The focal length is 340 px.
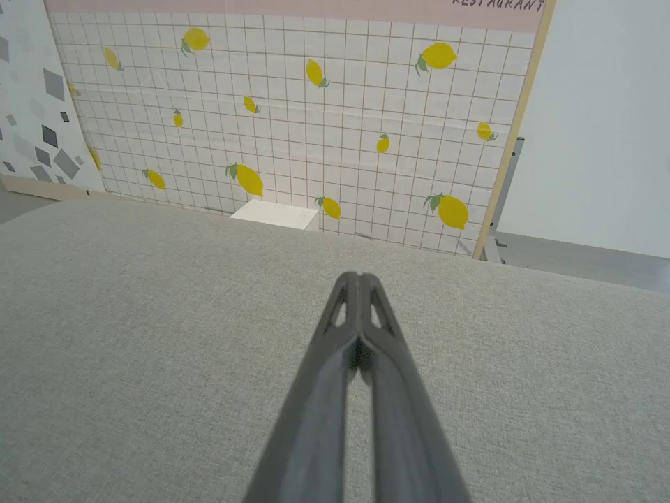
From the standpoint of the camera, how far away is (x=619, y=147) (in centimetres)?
84.8

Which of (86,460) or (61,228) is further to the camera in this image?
(61,228)

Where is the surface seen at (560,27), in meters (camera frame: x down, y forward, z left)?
(-0.518, 0.763, -0.521)

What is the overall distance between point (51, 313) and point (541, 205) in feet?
3.61

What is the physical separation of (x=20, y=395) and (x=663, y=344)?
0.54 metres

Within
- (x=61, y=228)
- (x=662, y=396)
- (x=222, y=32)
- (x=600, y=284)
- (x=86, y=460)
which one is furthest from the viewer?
(x=222, y=32)

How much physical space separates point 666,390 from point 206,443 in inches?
13.92

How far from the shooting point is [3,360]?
27.7cm

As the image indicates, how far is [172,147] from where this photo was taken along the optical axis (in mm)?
1034

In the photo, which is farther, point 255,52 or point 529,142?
point 529,142

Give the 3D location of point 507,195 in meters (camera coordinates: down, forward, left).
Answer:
(-0.161, 0.990, -0.506)

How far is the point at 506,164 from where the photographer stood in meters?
0.79

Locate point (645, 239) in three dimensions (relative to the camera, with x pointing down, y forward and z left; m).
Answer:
(-0.035, 0.938, -0.888)

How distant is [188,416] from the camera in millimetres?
241

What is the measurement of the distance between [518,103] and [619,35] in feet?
1.01

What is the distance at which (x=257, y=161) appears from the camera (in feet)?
3.21

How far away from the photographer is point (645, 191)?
879 mm

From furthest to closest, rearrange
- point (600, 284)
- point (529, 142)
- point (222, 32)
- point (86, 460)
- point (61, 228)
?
1. point (529, 142)
2. point (222, 32)
3. point (61, 228)
4. point (600, 284)
5. point (86, 460)

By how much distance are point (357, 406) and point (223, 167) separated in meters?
0.92

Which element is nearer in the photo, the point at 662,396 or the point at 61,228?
the point at 662,396

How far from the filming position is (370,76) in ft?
2.56

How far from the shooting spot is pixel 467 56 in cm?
70.6

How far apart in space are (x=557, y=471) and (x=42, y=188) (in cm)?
169.3
